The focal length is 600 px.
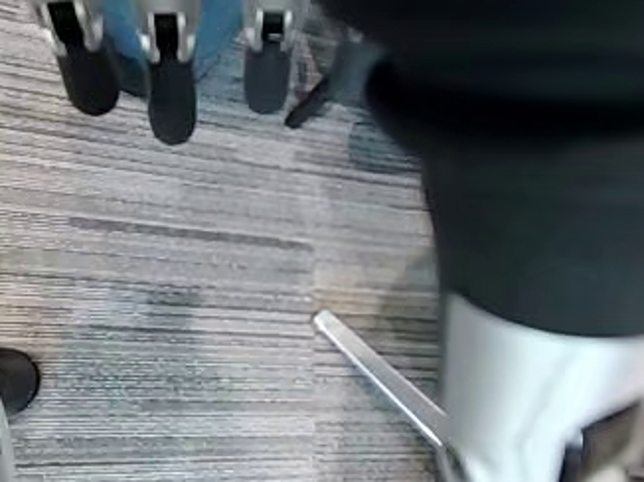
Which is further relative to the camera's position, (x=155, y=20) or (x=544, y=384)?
(x=155, y=20)

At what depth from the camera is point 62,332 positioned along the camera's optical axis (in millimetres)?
536

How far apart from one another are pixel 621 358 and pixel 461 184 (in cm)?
2.4

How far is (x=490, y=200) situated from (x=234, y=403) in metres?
0.580

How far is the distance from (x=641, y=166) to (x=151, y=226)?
58.5cm

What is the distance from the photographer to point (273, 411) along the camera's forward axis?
62.5 centimetres

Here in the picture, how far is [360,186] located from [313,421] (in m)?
0.281

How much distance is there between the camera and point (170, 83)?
153 mm

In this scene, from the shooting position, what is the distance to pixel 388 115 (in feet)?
0.212

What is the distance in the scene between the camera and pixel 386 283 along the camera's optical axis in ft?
2.381

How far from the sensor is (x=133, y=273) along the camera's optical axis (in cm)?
58.0

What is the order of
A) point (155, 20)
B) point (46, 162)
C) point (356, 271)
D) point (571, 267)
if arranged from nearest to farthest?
point (571, 267) → point (155, 20) → point (46, 162) → point (356, 271)

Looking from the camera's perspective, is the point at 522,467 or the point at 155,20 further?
the point at 155,20

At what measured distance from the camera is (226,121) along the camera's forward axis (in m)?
0.669

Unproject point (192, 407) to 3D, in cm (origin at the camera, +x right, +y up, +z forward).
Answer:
(-12.8, -16.6, 58.4)

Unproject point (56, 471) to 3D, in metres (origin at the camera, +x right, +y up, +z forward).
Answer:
(-0.237, -0.206, 0.511)

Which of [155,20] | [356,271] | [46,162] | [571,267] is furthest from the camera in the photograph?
[356,271]

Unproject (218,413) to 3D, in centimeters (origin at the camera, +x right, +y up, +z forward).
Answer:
(-10.4, -17.4, 59.6)

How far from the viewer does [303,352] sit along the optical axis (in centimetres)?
65.6

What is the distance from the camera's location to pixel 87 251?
0.562 meters

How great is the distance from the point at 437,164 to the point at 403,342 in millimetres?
673

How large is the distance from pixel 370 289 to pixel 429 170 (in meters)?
0.651
